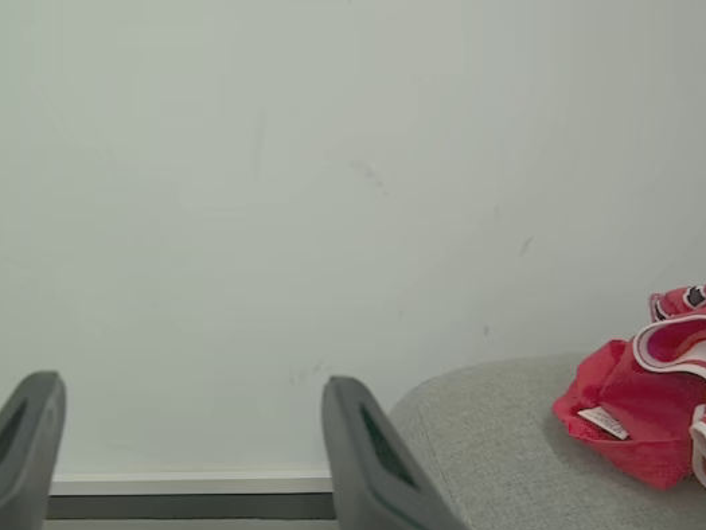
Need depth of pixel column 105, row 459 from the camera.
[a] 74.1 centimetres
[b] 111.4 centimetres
a
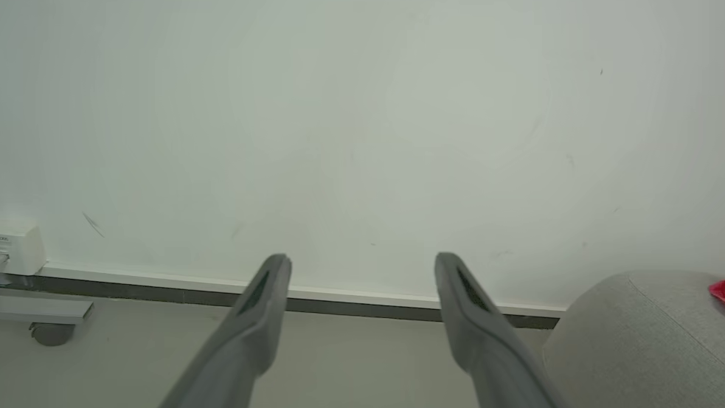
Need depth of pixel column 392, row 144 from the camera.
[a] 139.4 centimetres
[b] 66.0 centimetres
b
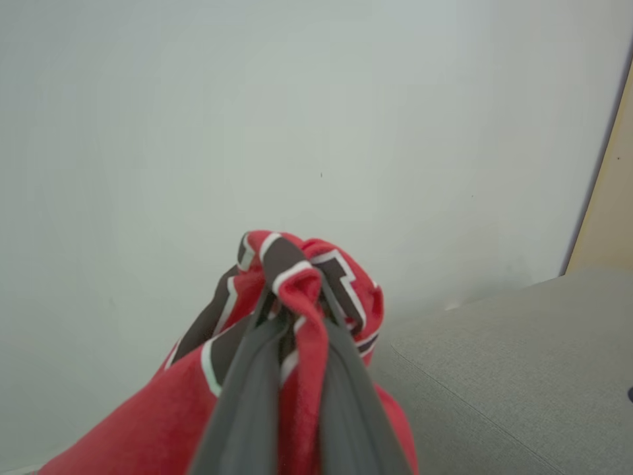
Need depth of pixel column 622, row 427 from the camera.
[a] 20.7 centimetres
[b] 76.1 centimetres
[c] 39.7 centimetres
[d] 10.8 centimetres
c
